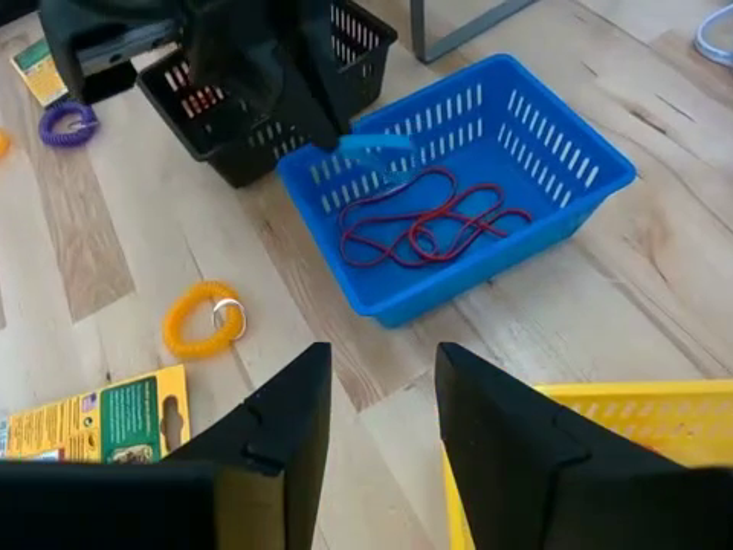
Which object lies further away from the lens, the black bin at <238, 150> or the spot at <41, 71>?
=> The spot at <41, 71> lies farther out.
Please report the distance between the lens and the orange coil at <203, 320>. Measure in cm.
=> Maybe 30.1 cm.
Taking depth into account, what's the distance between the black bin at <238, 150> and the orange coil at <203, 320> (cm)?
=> Around 10.9 cm.
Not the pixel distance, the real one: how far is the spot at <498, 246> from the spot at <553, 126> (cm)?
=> I get 9.3 cm.
